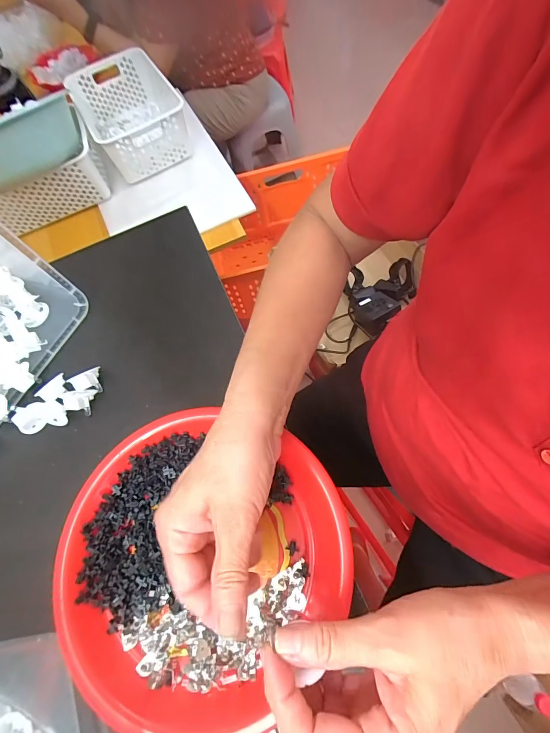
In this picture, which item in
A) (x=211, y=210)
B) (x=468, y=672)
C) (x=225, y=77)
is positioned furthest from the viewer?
(x=225, y=77)

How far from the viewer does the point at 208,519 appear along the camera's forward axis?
0.199 meters

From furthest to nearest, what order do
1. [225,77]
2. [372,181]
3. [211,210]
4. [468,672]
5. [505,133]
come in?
1. [225,77]
2. [211,210]
3. [372,181]
4. [505,133]
5. [468,672]

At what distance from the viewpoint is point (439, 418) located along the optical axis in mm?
297

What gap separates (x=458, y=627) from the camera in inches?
6.40

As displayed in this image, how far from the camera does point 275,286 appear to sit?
0.894 feet

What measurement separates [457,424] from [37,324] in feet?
1.480

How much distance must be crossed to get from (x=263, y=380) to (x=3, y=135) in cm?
79.4

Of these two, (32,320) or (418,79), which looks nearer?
(418,79)

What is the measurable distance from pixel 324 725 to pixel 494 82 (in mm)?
312

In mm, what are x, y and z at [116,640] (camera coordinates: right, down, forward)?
(-123, 215, 258)

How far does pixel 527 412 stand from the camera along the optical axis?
227 mm

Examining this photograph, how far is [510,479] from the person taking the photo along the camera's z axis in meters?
0.261

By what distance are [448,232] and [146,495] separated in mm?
310

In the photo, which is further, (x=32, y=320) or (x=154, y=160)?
(x=154, y=160)

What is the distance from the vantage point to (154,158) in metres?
0.844

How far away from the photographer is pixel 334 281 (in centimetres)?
30.2

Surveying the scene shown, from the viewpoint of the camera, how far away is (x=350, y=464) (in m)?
0.525

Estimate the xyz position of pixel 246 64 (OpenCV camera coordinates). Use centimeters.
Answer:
(-9.0, -94.8, 114.7)

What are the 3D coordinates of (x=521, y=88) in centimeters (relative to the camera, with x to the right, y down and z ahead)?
(11.2, -12.6, 16.3)

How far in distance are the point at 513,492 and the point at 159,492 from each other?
0.292 metres

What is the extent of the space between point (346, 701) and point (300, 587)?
78mm
